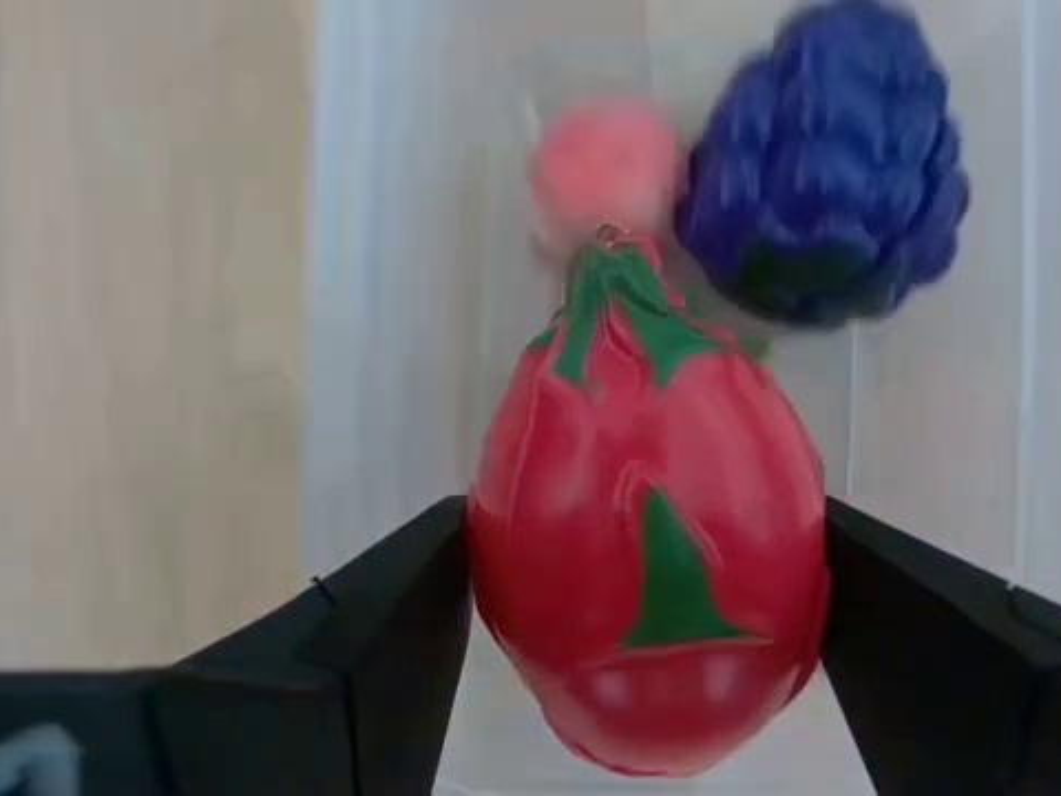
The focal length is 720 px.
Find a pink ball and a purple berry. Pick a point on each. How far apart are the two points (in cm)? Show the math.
Pink ball: at (604, 173), depth: about 12.7 cm
Purple berry: at (827, 164), depth: about 11.1 cm
Offset across the image: about 3.4 cm
Depth offset = 12.7 - 11.1 = 1.6 cm
Distance = sqrt(offset across the image^2 + depth offset^2) = sqrt(3.4^2 + 1.6^2) = 3.8 cm
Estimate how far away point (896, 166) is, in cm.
11.1
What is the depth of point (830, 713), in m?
0.156
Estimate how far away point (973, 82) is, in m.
0.160
